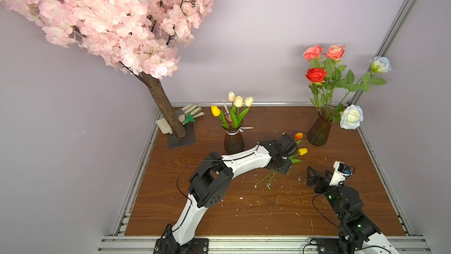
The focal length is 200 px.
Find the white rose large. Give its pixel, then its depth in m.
(351, 117), 0.705 m
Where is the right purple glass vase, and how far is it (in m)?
(318, 133), 0.978 m
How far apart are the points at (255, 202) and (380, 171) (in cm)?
65.5
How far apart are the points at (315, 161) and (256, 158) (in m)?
0.49
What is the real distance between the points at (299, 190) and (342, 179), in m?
0.24
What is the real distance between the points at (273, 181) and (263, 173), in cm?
5.7
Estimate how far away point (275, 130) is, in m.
1.11
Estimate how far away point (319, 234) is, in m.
0.78
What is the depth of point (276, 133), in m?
1.10
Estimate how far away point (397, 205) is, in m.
0.90
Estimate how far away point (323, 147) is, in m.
1.03
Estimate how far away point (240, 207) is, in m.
0.85
